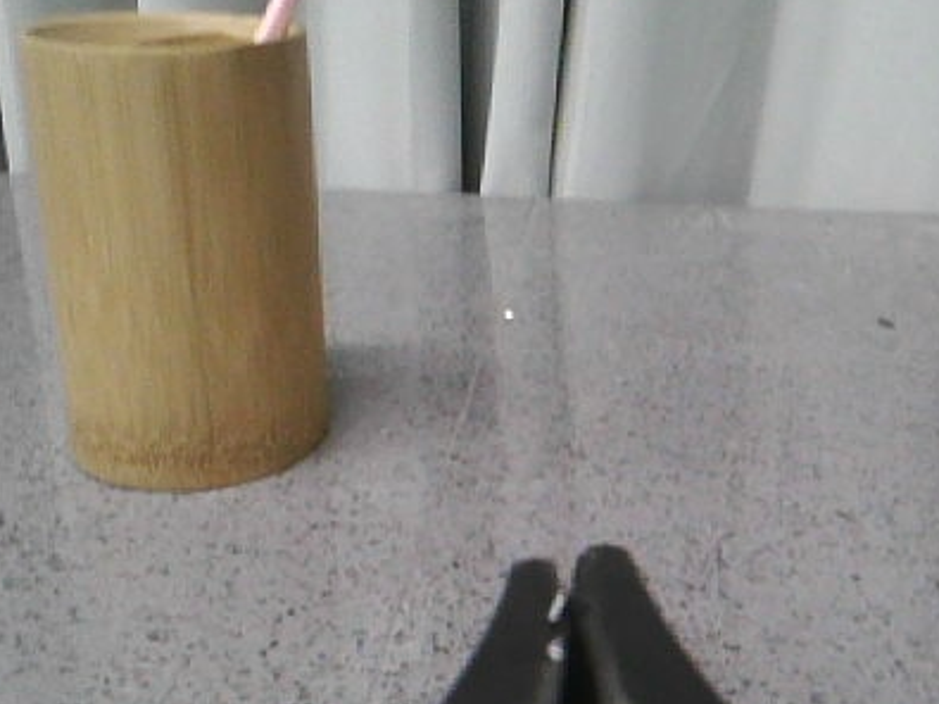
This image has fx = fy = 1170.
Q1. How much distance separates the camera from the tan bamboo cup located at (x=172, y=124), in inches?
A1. 12.1 in

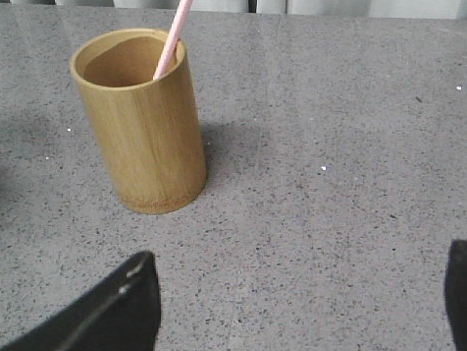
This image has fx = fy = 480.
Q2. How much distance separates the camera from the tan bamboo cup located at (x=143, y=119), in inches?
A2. 13.1 in

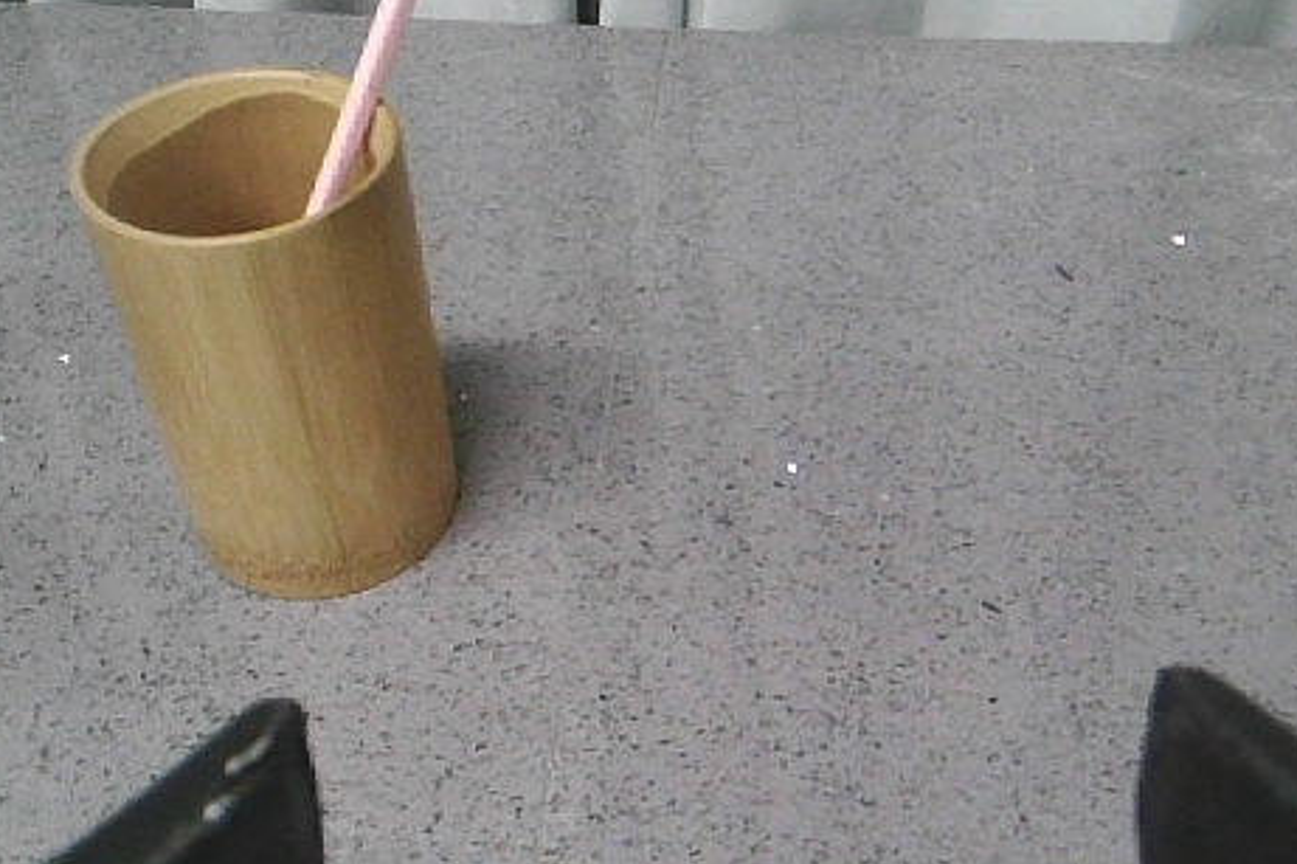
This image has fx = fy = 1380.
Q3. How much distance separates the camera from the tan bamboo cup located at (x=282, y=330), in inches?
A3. 13.2 in

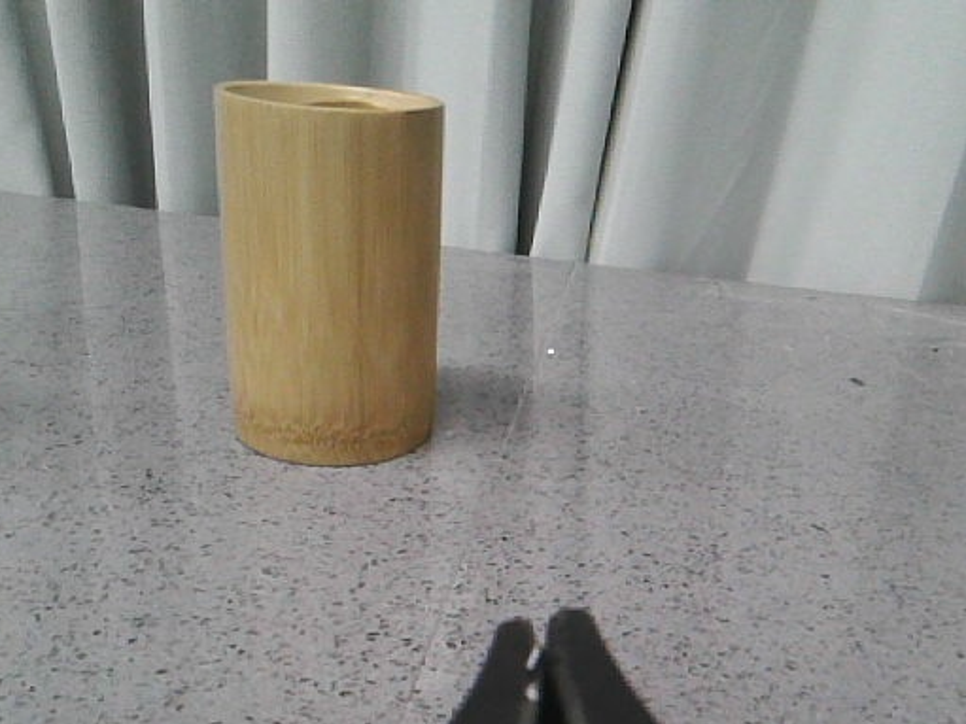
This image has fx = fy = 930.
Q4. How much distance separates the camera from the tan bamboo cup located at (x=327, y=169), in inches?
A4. 11.9 in

